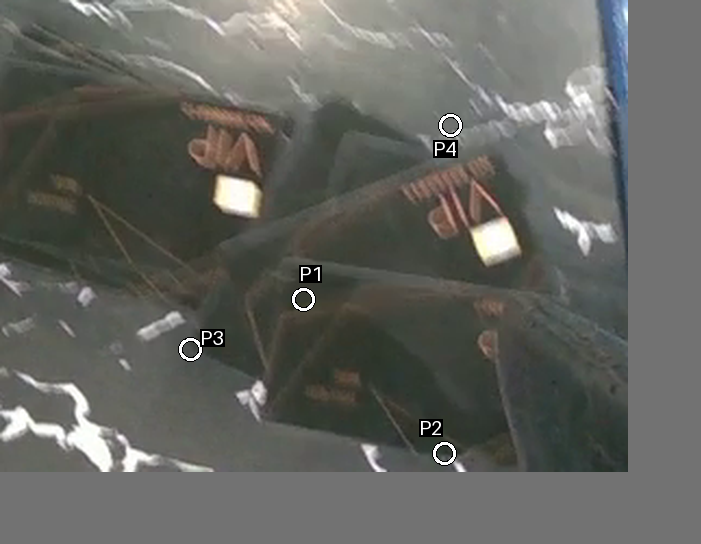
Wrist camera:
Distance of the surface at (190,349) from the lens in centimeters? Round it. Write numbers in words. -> Twenty-nine centimetres.
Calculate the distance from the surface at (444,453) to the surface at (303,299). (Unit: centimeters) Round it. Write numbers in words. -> Six centimetres.
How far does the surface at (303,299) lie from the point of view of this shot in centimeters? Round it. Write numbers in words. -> Twenty-eight centimetres.
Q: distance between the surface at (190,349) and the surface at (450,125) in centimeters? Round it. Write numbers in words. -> Ten centimetres.
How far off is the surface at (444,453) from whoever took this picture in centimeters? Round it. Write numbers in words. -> Twenty-nine centimetres.
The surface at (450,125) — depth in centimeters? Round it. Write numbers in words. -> Twenty-seven centimetres.
